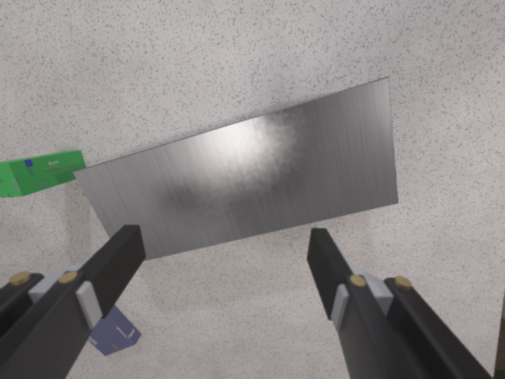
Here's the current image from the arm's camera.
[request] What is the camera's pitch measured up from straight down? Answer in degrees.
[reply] approx. 19°
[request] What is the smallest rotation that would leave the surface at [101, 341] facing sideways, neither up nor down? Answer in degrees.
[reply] approx. 90°
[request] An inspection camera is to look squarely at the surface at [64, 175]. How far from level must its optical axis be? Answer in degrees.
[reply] approx. 0°
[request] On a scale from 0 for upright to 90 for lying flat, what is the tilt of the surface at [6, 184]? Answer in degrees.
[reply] approx. 90°
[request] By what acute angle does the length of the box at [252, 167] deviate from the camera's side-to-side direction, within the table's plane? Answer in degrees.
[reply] approx. 16°
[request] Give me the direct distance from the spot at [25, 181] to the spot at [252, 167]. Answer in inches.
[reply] approx. 7 inches
